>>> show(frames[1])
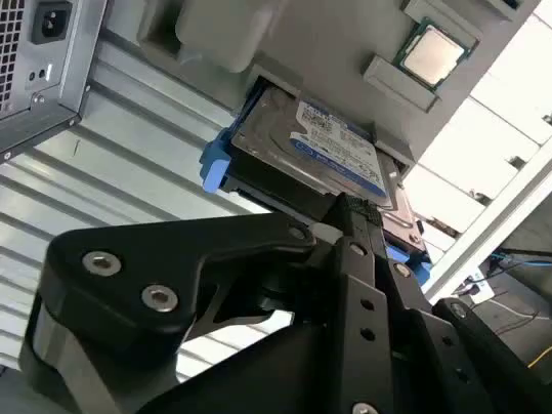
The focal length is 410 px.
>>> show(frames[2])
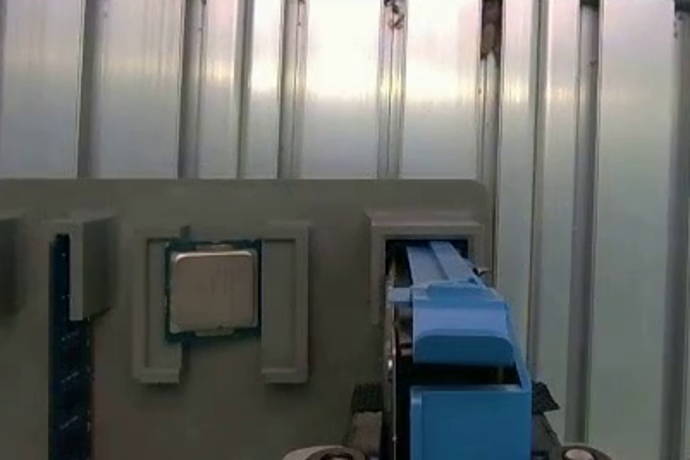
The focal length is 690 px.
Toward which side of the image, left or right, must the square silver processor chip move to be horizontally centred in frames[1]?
left

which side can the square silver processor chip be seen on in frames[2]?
left

